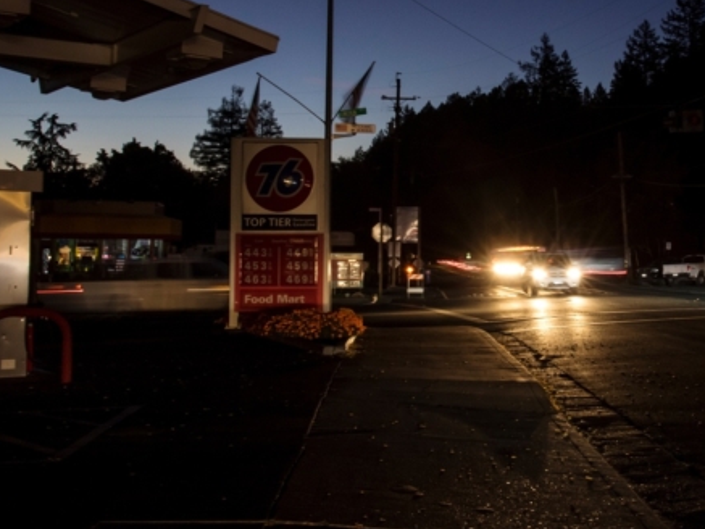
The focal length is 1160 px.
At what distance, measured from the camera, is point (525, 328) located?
2420 centimetres

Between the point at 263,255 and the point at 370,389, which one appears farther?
the point at 263,255

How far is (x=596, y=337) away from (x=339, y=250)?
35.7m

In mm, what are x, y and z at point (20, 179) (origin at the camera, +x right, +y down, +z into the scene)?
(-3814, -992, 13895)

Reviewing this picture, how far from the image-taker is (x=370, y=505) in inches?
312

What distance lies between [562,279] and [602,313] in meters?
13.1

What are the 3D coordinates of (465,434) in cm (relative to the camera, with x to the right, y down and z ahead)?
(104, 157, 1072)

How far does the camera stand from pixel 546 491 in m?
8.51

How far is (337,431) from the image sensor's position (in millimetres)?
10692

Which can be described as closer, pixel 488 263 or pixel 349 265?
pixel 349 265

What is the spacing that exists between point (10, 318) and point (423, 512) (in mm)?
7529

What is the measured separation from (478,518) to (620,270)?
68703mm

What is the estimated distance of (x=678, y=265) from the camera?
59798 millimetres

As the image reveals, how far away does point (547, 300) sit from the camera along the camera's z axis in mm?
36866

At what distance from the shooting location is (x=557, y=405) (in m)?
13.0

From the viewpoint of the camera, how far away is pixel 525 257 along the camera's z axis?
45758 millimetres

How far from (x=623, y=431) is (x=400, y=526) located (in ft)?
14.9

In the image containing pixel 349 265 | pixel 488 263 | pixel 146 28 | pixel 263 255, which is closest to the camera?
pixel 146 28

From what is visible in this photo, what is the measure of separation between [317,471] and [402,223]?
40.3m

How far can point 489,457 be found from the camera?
974cm

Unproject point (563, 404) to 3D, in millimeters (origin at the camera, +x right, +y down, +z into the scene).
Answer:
(2416, 1599, 13182)

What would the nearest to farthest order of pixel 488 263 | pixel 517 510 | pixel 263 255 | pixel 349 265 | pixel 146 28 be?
1. pixel 517 510
2. pixel 146 28
3. pixel 263 255
4. pixel 349 265
5. pixel 488 263
